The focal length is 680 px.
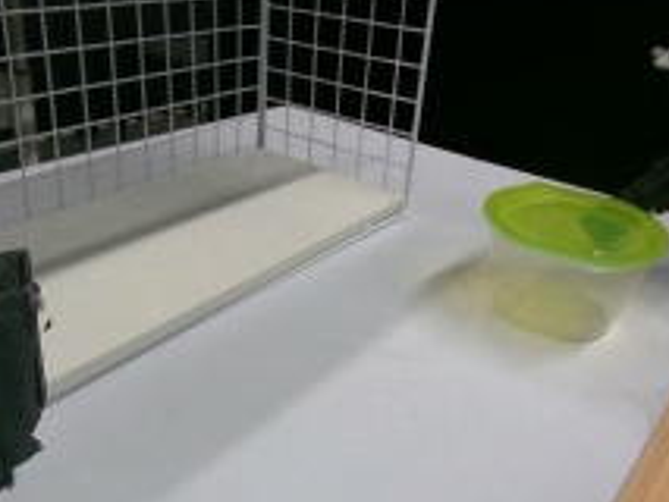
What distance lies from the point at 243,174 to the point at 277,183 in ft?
0.109

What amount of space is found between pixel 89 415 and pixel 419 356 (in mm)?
172

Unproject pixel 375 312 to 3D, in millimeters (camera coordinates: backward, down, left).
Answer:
(-410, 37, -24)

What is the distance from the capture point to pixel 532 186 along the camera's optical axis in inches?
17.37

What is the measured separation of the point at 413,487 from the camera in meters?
0.286

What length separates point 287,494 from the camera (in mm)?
276

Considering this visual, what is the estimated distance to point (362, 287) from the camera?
1.425 feet

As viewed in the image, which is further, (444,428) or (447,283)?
(447,283)

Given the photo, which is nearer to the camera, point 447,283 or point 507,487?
point 507,487

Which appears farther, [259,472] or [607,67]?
[607,67]

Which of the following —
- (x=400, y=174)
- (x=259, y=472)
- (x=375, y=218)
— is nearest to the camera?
(x=259, y=472)

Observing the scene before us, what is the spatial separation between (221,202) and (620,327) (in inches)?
11.11

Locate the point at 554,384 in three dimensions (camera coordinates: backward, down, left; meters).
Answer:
(-0.361, 0.070, -0.115)

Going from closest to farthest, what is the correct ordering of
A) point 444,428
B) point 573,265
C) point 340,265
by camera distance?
1. point 444,428
2. point 573,265
3. point 340,265

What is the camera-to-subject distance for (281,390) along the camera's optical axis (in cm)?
33.4

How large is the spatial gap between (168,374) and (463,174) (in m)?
0.395

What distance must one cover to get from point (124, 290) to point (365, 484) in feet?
0.592

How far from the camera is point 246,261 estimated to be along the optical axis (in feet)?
1.395

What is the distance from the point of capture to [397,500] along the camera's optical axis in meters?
0.279

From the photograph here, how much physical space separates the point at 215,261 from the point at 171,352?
0.084 m

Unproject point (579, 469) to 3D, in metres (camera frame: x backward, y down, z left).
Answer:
(-0.306, 0.097, -0.109)

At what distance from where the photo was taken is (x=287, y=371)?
1.144ft

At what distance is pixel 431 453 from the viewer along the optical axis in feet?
1.005
